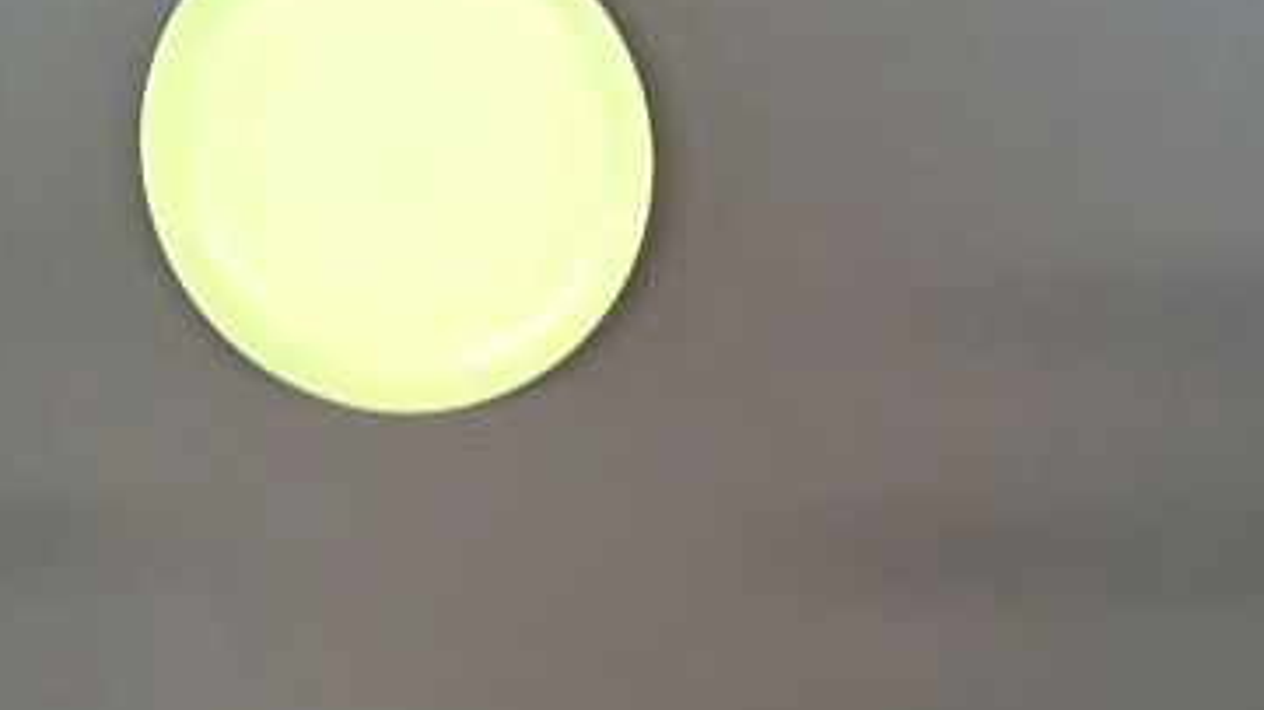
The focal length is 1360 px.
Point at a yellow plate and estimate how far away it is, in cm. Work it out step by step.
Location: (404, 155)
Opposite edges: (173, 264), (621, 40)
Size in the image = √((621 - 173)² + (264 - 40)²) = 501 px
Actual size ≈ 18.5 cm
Distance = focal length × actual size / size in the image = 1360 × 18.5 / 501 = 50.2 cm
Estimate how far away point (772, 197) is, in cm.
51.2
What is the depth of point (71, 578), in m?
0.566
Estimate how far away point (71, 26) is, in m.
0.489
